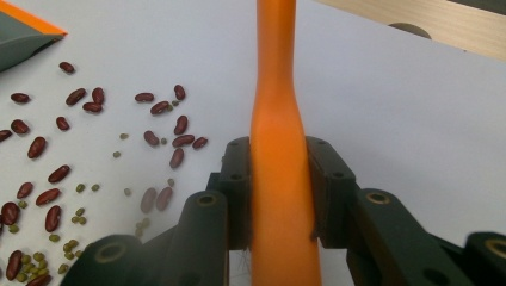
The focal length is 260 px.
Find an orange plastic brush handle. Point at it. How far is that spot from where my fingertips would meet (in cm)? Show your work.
Where the fingertips would meet: at (272, 162), depth ≈ 11.2 cm
Orange plastic brush handle: at (285, 261), depth ≈ 7.4 cm
Ahead = object depth - fingertip depth = 7.4 - 11.2 = -3.8 cm
Right of the fingertips ≈ 0.1 cm
Down from the fingertips ≈ 2.6 cm
Total distance = √(ahead² + right² + down²) = √((-3.8)² + 0.1² + 2.6²) = 4.6 cm
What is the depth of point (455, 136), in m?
0.177
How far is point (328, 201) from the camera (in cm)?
7.6
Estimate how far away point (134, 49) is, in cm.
23.8
